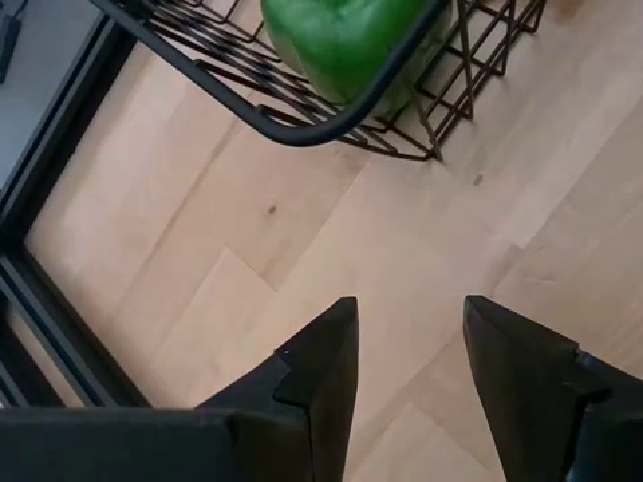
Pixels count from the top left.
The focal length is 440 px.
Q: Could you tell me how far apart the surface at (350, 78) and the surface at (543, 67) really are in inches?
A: 4.1 in
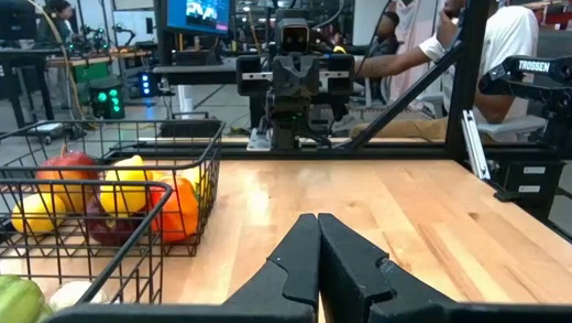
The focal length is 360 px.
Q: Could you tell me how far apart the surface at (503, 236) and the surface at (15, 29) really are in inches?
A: 188.4 in
